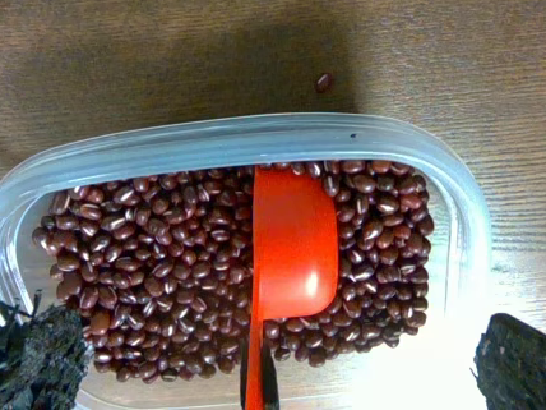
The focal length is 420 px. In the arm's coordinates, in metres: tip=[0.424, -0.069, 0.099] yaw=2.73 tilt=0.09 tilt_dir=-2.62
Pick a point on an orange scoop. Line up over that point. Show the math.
Orange scoop: pixel (295, 213)
Going straight down, the gripper lands at: (280, 239)
Offset right in the image ≈ 0.005 m
Offset up in the image ≈ 0.006 m
Image right, in the arm's axes = (cos(yaw), sin(yaw)) = (cos(2.73), sin(2.73)) = (-0.916, 0.400)
Image up, in the arm's axes = (-sin(yaw), cos(yaw)) = (-0.400, -0.916)
Move = offset right × image right + offset up × image up = 0.005 × (-0.916, 0.400) + 0.006 × (-0.400, -0.916) = (-0.007, -0.003) m
Target = tip + move = (0.424, -0.069) + (-0.007, -0.003) = (0.417, -0.072) m
Distance to move = √((-0.007)² + (-0.003)²) = 0.008 m
Lined up to begin with (within 0.02 m)? 0.008 < 0.02, so yes
